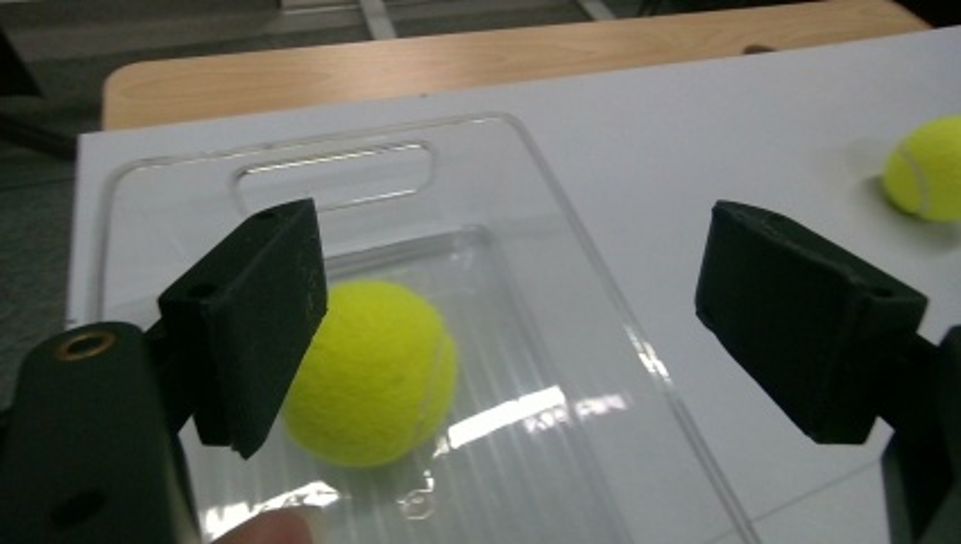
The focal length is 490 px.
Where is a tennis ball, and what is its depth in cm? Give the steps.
Position in the image: (372, 388)
Opposite edges: (342, 465), (412, 293)
Apparent size = √((412 − 342)² + (465 − 293)²) = 186 px
True size ≈ 6.4 cm
Depth = focal length × true size / apparent size = 490 × 6.4 / 186 = 16.9 cm
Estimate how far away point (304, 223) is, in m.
0.094
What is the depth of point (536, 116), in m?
0.339
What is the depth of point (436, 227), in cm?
26.7
